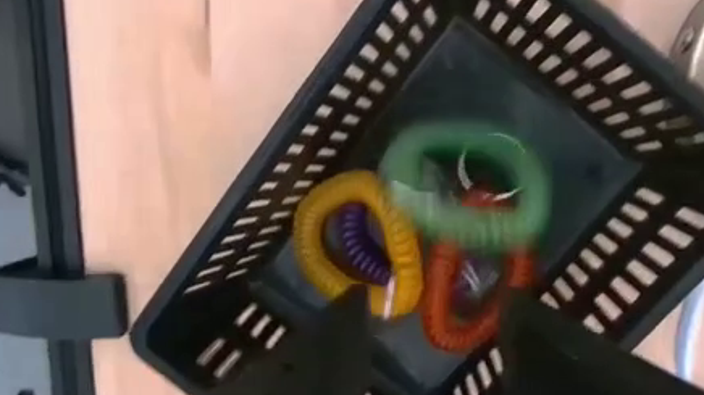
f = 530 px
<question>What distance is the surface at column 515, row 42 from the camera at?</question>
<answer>In camera coordinates, the surface at column 515, row 42 has a depth of 165 millimeters.</answer>
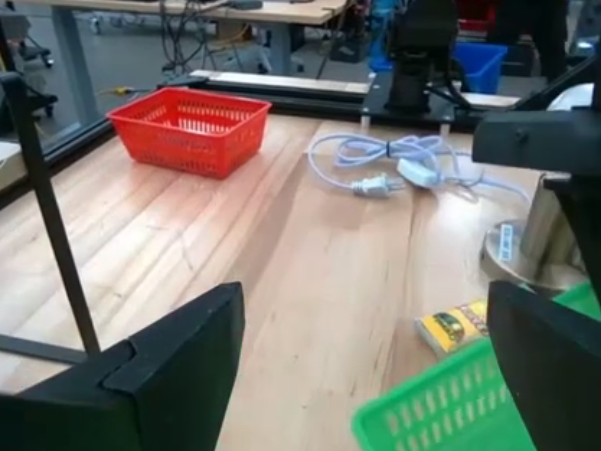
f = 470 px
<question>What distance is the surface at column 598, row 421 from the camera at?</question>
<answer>In camera coordinates, the surface at column 598, row 421 has a depth of 67 millimeters.</answer>
